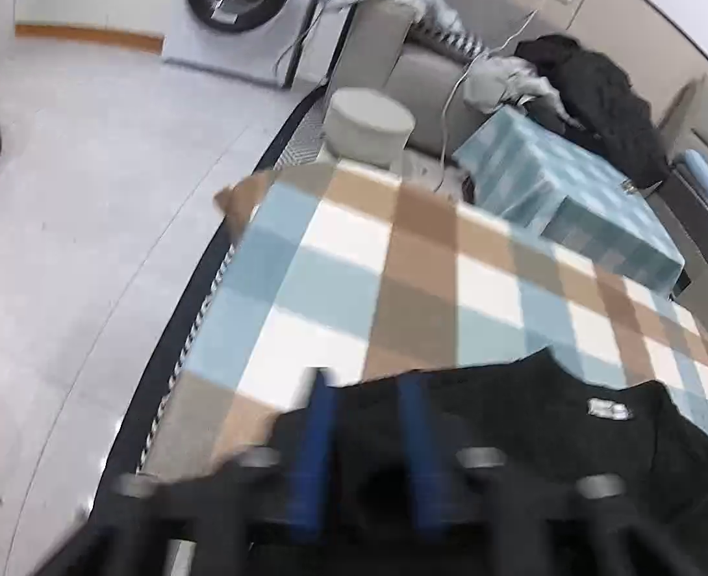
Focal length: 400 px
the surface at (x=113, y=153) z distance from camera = 1.038 m
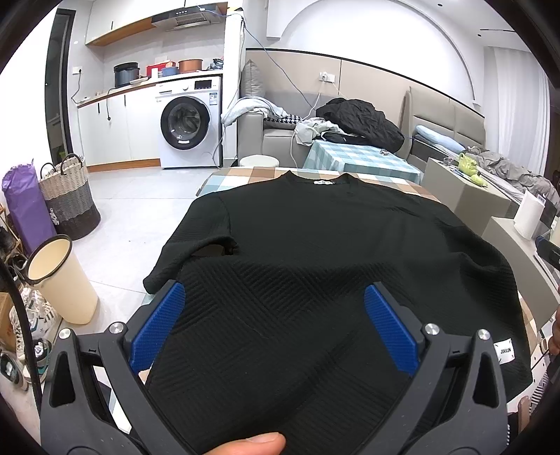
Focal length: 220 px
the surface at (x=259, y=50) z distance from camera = 1.912 m
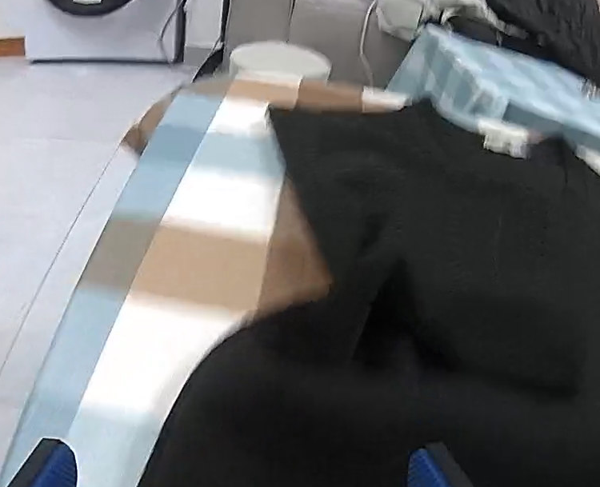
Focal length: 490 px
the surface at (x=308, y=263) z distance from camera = 0.296 m
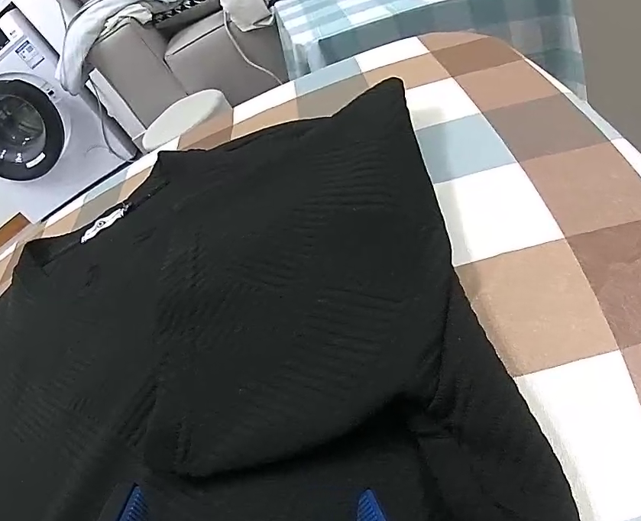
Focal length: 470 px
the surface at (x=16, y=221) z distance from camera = 2.014 m
